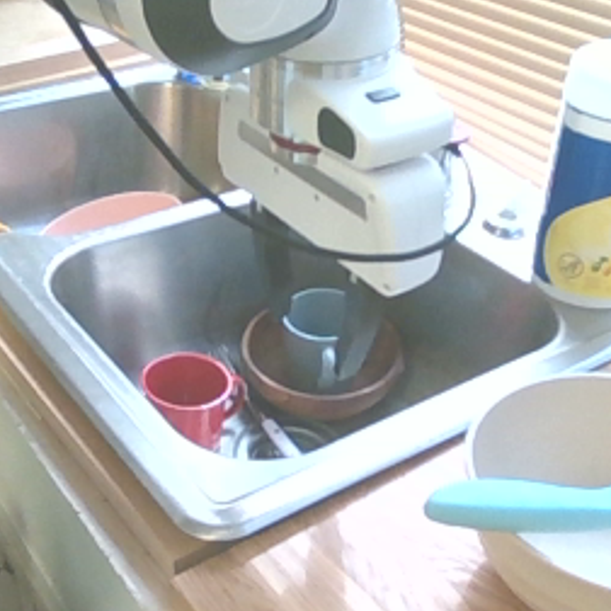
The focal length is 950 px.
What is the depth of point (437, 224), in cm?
54.3
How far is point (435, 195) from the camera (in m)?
0.535
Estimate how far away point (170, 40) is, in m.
0.455
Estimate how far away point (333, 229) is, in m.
0.582
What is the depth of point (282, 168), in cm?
61.2
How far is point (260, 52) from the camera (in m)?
0.466
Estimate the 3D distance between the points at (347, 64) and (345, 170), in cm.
5.8
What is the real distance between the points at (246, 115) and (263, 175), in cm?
4.1
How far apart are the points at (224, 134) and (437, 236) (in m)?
0.191
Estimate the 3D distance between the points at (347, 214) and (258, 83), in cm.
9.2
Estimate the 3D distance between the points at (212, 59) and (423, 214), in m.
0.151
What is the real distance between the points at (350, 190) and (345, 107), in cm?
5.5
